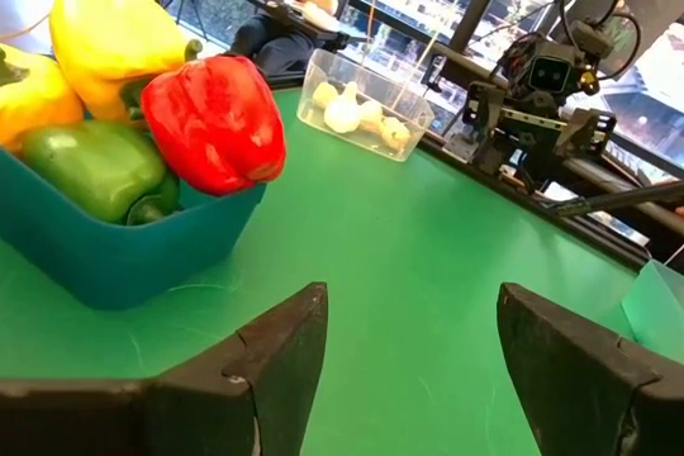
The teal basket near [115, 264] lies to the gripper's left.
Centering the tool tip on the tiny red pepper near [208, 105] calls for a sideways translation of 0.101 m to the left.
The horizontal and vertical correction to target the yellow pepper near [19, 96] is 0.205 m to the left and 0.049 m up.
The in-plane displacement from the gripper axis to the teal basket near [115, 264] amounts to 0.144 m to the left and 0.033 m down.
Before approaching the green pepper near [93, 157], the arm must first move 0.165 m to the left and 0.017 m up.
